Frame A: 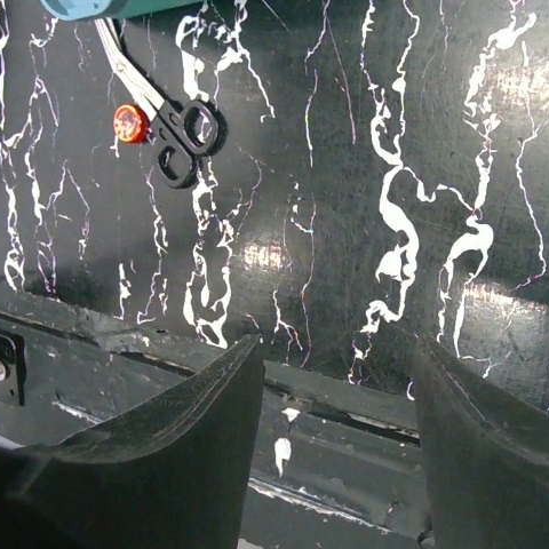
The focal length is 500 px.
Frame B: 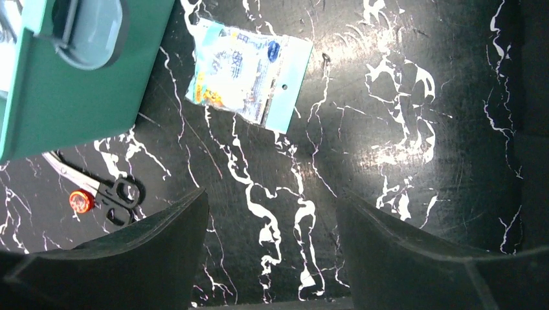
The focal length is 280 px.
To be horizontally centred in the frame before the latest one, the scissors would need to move right.
